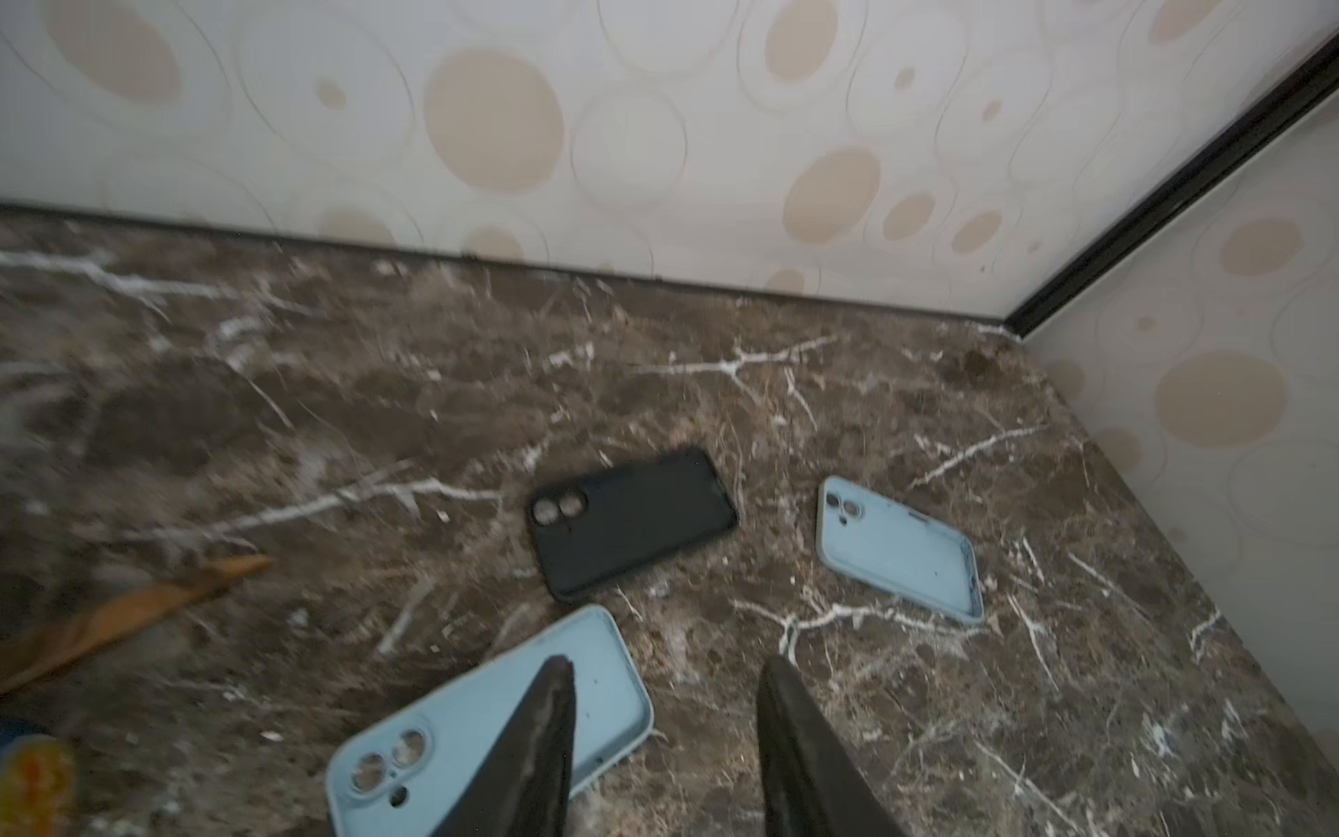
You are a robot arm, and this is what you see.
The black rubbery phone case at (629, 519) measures 0.072 m across.
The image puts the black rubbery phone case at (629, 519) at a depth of 0.332 m.
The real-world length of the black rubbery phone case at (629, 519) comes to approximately 0.151 m.
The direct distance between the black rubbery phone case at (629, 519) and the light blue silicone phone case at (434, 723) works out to 0.153 m.
